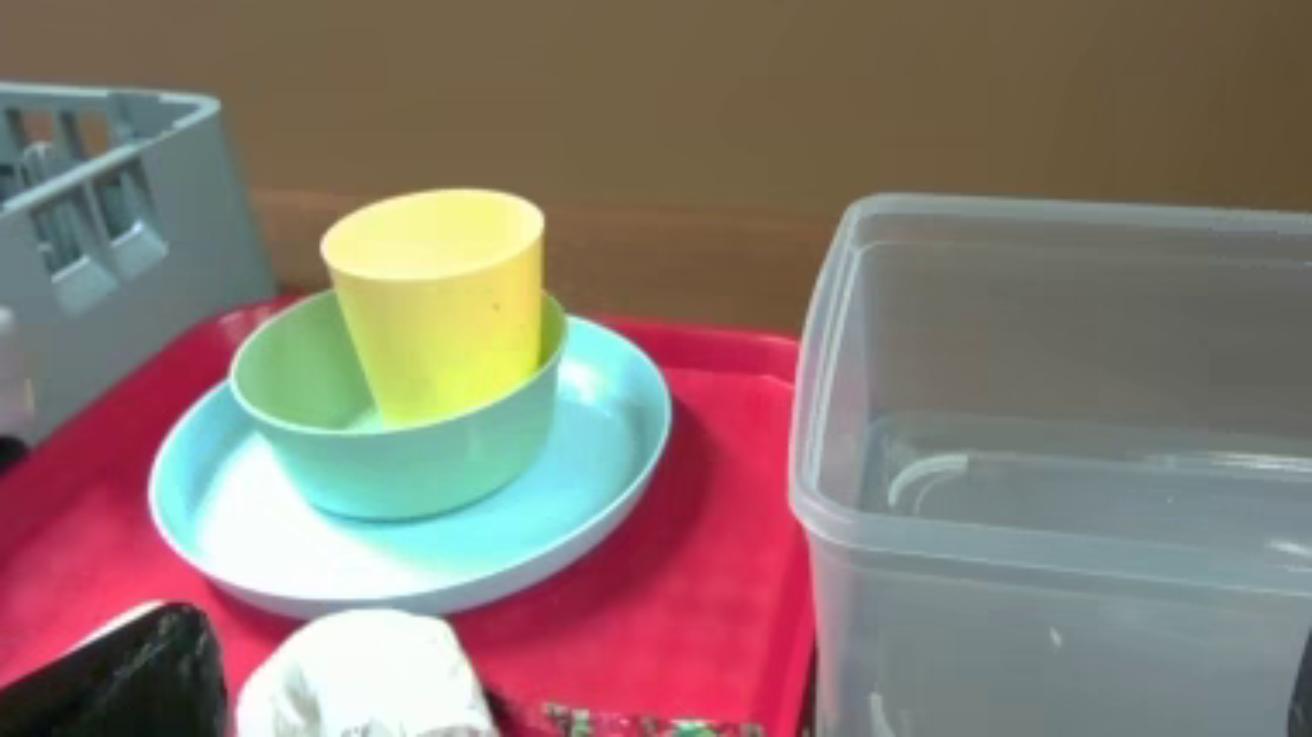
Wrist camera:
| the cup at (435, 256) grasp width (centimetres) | 7.0 |
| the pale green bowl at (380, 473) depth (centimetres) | 36.2 |
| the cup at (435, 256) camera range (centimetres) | 39.2 |
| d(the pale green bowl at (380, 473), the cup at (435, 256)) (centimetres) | 7.7 |
